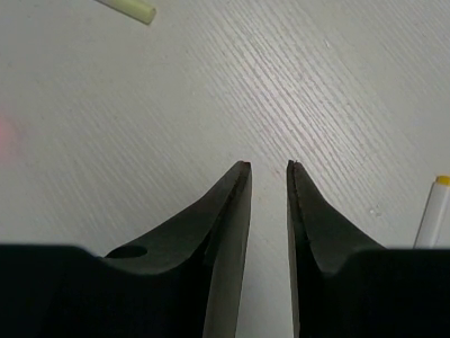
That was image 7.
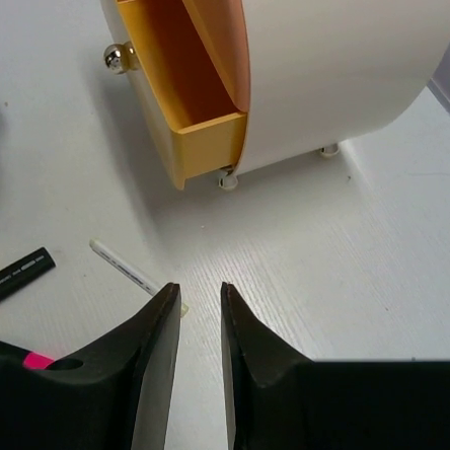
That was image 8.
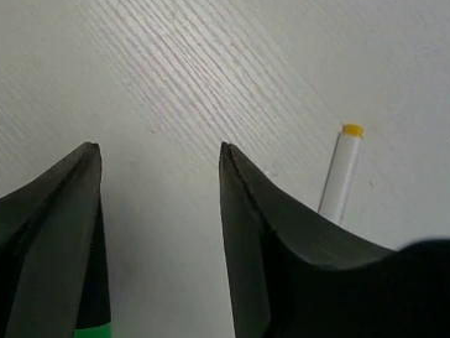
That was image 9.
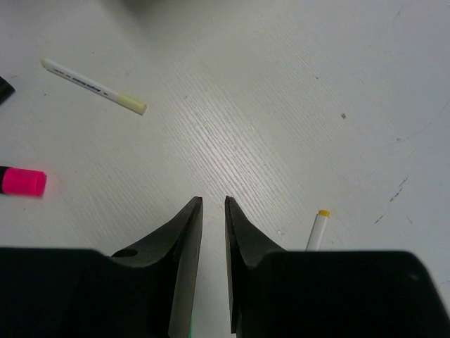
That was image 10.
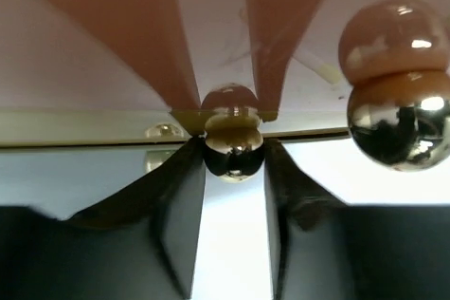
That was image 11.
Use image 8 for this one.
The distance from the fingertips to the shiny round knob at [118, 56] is 250 mm.
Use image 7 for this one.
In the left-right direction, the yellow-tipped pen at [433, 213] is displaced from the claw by 107 mm right.
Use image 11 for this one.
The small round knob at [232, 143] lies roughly 13 mm from the fingertips.
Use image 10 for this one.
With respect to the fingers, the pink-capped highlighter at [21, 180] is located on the left.
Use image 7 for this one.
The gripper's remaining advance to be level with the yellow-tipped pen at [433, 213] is 63 mm.
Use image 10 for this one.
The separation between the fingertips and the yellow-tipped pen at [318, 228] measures 197 mm.
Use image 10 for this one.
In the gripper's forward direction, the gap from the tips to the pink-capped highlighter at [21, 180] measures 83 mm.
